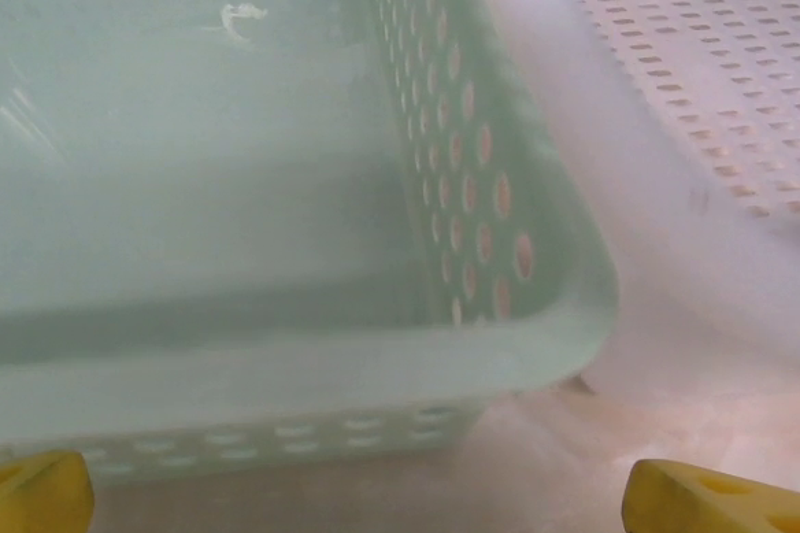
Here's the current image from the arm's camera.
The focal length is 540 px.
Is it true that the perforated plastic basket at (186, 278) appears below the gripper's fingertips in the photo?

No.

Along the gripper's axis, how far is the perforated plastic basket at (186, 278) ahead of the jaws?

Approx. 92 mm.

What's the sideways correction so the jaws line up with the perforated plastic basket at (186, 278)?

About 56 mm to the left.

